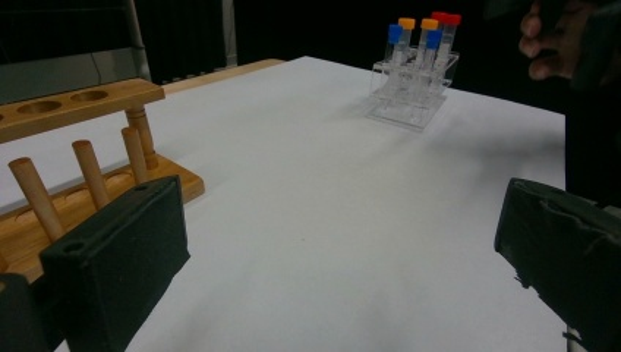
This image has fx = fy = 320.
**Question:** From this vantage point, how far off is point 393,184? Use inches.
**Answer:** 12.0 in

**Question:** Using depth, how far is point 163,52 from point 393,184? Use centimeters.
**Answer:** 238.3 cm

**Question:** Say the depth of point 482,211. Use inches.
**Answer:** 10.9 in

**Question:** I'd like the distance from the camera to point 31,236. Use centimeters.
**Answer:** 19.9 cm

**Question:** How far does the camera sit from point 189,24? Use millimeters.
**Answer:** 2290 mm

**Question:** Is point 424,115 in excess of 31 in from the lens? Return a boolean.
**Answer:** false

